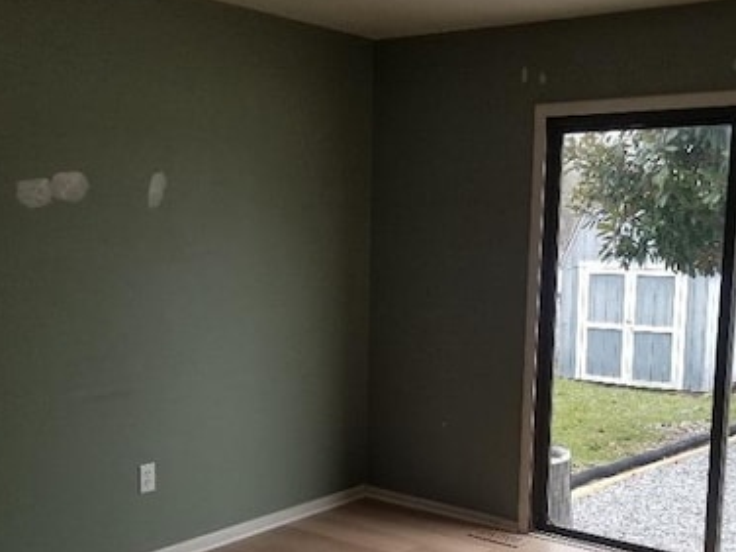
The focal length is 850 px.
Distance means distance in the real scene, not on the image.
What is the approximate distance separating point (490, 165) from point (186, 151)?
1.35 metres

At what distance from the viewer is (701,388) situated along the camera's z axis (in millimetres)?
3403

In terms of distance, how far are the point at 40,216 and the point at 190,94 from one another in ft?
2.62

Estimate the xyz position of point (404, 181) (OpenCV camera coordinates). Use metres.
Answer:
(0.18, -0.47, 4.18)

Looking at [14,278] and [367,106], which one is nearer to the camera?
[14,278]

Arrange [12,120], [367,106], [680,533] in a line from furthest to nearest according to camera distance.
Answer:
1. [367,106]
2. [680,533]
3. [12,120]

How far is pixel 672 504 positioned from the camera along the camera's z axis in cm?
354

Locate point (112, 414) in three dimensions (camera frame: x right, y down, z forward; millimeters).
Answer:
(-973, 528, 3297)

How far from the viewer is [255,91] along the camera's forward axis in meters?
3.70

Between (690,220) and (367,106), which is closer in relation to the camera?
(690,220)

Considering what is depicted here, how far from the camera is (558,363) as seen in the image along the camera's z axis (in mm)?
3795

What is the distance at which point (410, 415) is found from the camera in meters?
4.22

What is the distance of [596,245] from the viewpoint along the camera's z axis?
3.68 m

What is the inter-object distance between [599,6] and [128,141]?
1939 mm

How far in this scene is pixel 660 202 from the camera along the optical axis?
350 cm

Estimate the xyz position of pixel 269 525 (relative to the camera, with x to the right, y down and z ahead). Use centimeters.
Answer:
(-45, 114, 391)

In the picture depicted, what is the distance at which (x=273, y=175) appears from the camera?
381 centimetres

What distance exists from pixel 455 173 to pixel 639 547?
1.86 m

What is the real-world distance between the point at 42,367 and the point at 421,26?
7.16 ft

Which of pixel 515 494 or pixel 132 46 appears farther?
pixel 515 494

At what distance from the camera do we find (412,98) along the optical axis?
413 centimetres

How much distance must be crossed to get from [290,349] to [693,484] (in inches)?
73.2

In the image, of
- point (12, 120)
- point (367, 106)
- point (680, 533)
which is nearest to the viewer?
point (12, 120)
